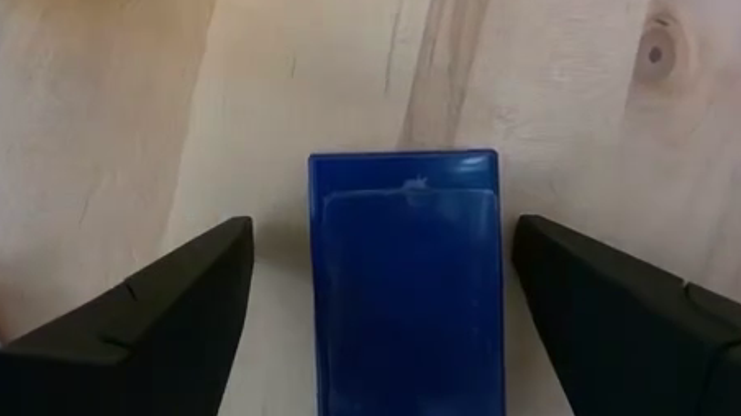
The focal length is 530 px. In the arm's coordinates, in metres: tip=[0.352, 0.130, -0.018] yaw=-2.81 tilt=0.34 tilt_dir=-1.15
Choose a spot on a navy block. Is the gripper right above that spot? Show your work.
Navy block: at (409, 285)
Spot straight below the gripper: (390, 234)
Error right in the picture ≈ 0.002 m
Error up in the picture ≈ -0.004 m
Picture right, in the arm's axes = (cos(yaw), sin(yaw)) = (cos(-2.81), sin(-2.81)) = (-0.946, -0.326)
Picture up, in the arm's axes = (-sin(yaw), cos(yaw)) = (0.326, -0.946)
Move = error right × picture right + error up × picture up = 0.002 × (-0.946, -0.326) + (-0.004) × (0.326, -0.946) = (-0.003, 0.003) m
Goal = tip + move = (0.352, 0.130) + (-0.003, 0.003) = (0.349, 0.133) m
Distance to move = √((-0.003)² + 0.003²) = 0.004 m
Lined up (within 0.02 m)? 0.004 < 0.02, so yes
